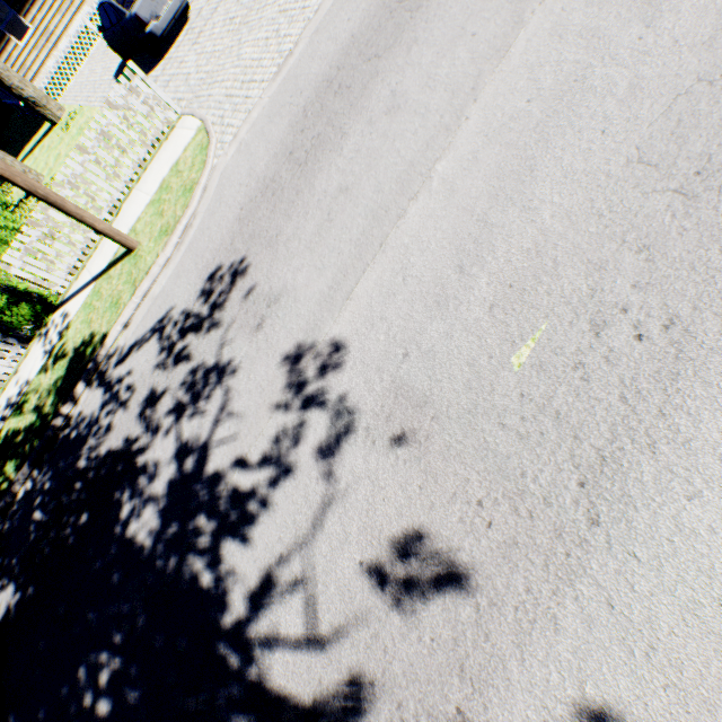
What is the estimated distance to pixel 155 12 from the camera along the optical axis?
34.8 feet

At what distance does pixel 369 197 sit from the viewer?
14.8 feet

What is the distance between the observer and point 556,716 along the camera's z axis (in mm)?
2201

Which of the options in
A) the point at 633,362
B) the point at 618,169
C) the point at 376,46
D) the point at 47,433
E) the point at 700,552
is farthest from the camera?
the point at 47,433

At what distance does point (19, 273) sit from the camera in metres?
8.09

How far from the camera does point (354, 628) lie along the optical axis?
2945 millimetres

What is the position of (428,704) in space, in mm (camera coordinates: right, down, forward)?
(472, 2416, 2539)

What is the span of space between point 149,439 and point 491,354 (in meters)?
4.81

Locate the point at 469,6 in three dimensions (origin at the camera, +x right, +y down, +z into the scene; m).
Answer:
(1.43, -4.66, 4.74)

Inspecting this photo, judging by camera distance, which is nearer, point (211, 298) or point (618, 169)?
point (618, 169)

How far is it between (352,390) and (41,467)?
21.9ft

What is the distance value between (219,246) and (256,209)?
35.1 inches

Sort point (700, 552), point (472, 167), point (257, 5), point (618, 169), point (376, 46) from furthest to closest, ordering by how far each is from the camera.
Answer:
point (257, 5), point (376, 46), point (472, 167), point (618, 169), point (700, 552)

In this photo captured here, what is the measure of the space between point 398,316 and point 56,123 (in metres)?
22.2

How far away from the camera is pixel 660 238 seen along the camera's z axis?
2.76 m

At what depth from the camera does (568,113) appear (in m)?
3.50

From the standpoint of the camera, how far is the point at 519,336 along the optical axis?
10.00ft

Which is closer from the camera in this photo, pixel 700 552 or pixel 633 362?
pixel 700 552

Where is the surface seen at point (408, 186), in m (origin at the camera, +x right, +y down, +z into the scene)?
(0.56, -2.04, 4.23)

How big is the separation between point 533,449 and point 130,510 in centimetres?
510

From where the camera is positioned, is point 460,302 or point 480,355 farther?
point 460,302

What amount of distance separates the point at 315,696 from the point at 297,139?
694 cm

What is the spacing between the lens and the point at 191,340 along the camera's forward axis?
18.0 ft
